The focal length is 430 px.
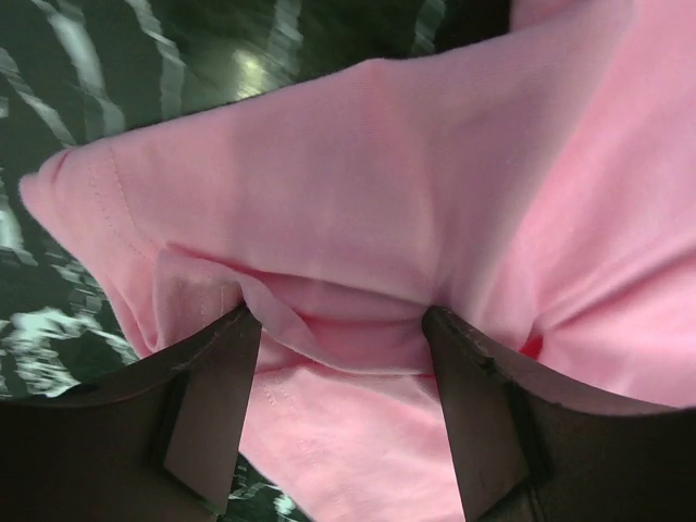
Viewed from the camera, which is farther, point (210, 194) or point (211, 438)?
point (210, 194)

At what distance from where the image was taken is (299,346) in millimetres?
141

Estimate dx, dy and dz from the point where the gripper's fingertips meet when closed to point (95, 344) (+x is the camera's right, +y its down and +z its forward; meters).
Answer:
(-0.096, 0.011, 0.012)

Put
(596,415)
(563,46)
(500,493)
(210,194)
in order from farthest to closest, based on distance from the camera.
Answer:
(210,194), (563,46), (500,493), (596,415)

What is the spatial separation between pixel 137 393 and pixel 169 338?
0.07 metres

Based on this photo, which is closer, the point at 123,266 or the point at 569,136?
the point at 569,136

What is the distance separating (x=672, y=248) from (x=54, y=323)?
21.5cm

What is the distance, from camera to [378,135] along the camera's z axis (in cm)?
11.6

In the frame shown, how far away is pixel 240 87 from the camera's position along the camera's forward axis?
0.12m

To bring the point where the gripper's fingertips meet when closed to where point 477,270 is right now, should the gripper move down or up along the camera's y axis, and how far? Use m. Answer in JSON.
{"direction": "up", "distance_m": 0.018}

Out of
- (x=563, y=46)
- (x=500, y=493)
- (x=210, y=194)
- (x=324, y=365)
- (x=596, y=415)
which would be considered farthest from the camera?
(x=324, y=365)

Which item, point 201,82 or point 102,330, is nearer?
point 201,82

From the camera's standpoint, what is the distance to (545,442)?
63mm

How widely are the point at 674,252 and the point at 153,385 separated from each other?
0.15 metres

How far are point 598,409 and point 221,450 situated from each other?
8.8 cm

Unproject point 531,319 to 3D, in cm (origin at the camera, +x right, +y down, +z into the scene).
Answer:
(6.2, 1.9, 14.5)

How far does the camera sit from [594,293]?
140mm

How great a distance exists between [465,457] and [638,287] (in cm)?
8.5

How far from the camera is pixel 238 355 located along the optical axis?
0.12 metres

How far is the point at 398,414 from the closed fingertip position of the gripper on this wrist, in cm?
4.5

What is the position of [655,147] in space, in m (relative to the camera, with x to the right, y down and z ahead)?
(0.087, -0.034, 0.120)

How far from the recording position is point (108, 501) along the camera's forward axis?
0.06 meters

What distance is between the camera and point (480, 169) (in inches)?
4.69

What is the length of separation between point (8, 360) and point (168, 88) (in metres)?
0.13

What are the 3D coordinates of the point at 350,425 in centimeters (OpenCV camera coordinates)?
(0.0, 6.3, 16.6)

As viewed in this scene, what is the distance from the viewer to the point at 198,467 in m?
0.09

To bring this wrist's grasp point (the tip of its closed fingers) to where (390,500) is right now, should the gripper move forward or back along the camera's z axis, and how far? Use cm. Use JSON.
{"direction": "forward", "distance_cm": 4.9}
